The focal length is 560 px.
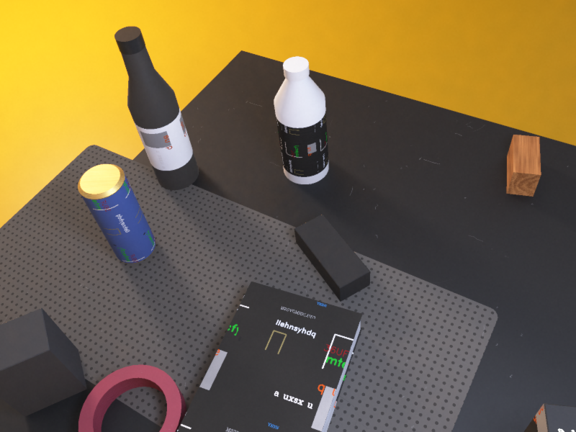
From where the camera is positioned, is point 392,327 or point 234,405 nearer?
point 234,405

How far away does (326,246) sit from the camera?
66.9 centimetres

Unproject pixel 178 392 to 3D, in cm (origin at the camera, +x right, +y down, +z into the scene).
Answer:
(-11.3, 18.1, 58.1)

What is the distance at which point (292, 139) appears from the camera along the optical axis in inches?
28.06

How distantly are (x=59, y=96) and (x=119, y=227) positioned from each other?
148.8 centimetres

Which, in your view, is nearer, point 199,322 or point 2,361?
point 2,361

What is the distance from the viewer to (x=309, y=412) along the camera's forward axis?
1.790 ft

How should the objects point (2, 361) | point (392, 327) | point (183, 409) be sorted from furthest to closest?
point (392, 327), point (183, 409), point (2, 361)

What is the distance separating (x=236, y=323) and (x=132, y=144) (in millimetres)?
1273

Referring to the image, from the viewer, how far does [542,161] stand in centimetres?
76.1

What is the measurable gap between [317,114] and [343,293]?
0.716 feet

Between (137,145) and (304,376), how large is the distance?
4.388 ft

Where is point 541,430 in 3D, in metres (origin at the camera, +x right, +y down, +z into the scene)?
(0.183, 0.155, 0.408)

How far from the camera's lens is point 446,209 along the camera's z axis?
0.725 m

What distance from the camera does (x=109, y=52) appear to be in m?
2.092

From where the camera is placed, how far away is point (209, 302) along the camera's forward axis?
672 millimetres

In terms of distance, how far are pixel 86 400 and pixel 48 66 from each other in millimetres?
1789

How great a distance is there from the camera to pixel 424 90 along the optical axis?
1792mm

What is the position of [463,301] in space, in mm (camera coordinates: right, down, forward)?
(199, 97, 642)

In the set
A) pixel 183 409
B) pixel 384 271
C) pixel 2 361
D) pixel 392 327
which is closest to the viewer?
pixel 2 361

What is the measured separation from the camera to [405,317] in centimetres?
63.5

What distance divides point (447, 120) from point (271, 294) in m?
0.392

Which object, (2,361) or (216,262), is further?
(216,262)
